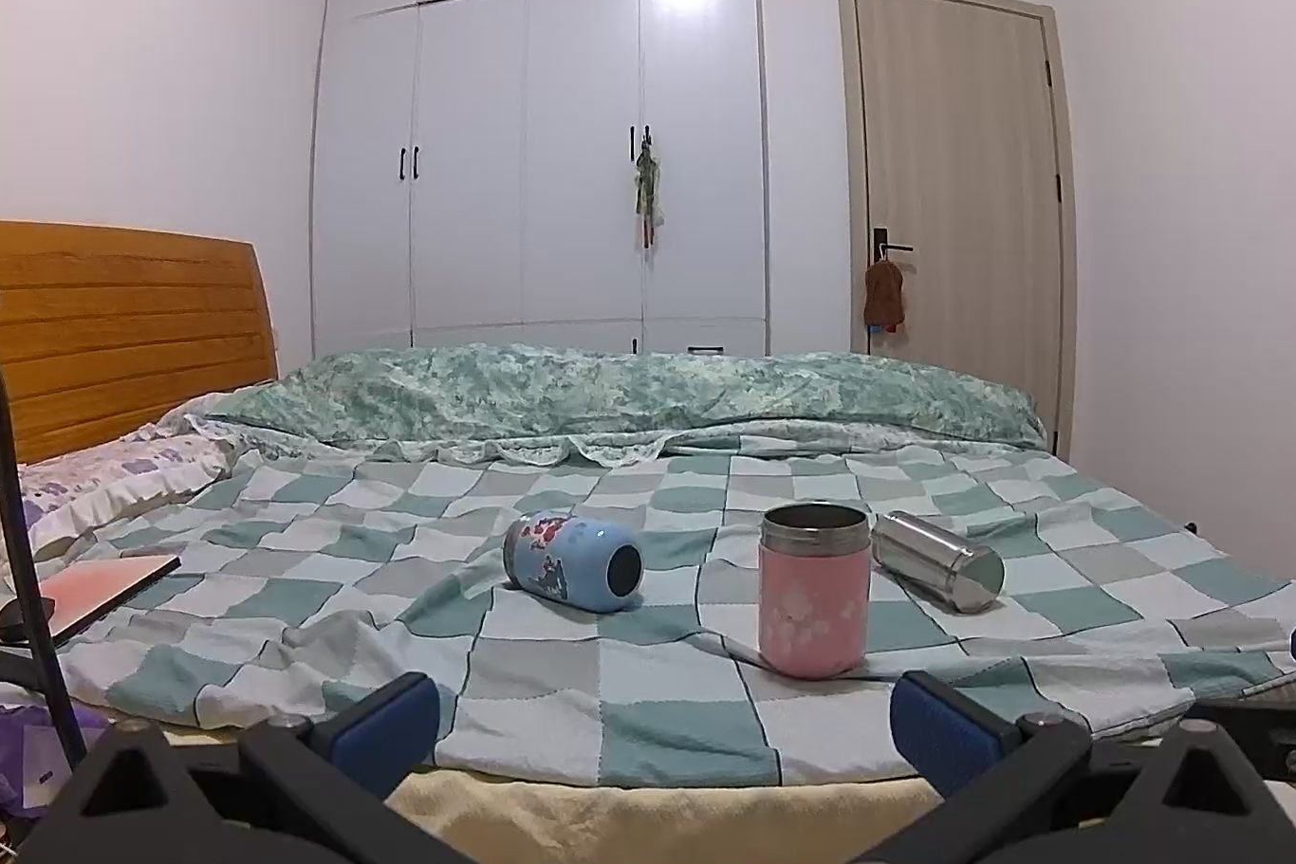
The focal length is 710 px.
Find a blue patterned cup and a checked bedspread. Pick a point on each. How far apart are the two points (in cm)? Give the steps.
Blue patterned cup: pixel (573, 560), depth ≈ 60.3 cm
Checked bedspread: pixel (576, 677), depth ≈ 48.8 cm
Difference in the image plane ≈ 7.6 cm
Depth difference = 60.3 - 48.8 = 11.5 cm
Distance = √(difference in the image plane² + depth difference²) = √(7.6² + 11.5²) = 13.8 cm
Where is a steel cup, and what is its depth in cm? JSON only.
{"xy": [938, 559], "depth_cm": 62.0}
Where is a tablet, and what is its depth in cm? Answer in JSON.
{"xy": [97, 592], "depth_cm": 59.3}
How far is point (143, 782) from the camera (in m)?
0.072
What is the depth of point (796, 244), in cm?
232.0
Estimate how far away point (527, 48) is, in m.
2.167
